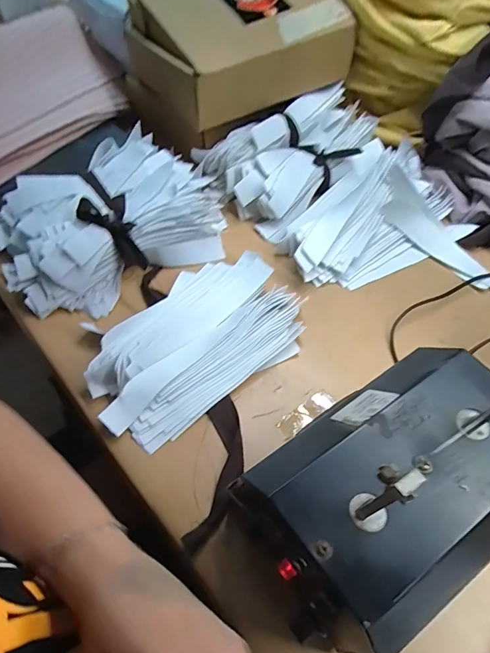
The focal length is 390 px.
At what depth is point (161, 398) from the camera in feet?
1.35

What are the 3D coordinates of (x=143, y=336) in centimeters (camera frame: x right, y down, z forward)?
(-11.5, 1.3, 42.7)

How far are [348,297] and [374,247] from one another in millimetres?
81

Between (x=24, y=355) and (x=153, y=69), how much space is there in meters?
0.52

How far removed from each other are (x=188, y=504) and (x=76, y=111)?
2.100ft

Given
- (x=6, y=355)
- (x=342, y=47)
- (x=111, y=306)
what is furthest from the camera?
(x=342, y=47)

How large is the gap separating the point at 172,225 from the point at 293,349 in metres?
0.22

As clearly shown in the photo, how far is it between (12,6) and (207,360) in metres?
1.13

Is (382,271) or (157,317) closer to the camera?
(157,317)

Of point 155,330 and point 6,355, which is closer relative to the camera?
point 155,330

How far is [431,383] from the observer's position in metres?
0.28

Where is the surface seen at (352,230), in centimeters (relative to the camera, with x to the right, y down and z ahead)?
(13.7, -12.2, 54.6)

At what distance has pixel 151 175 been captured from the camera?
0.55 meters

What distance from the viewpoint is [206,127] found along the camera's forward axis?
1.907 feet

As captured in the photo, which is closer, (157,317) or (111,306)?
(157,317)

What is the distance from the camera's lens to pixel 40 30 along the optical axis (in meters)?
0.67

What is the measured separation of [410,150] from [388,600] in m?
0.60

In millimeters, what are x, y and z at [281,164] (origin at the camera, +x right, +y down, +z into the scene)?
(46, -221, 581)

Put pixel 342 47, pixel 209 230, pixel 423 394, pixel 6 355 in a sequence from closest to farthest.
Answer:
pixel 423 394, pixel 209 230, pixel 6 355, pixel 342 47

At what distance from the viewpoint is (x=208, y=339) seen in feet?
1.50

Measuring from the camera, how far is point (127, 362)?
16.03 inches

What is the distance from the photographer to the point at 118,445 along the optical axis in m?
0.39

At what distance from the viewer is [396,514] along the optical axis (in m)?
0.23
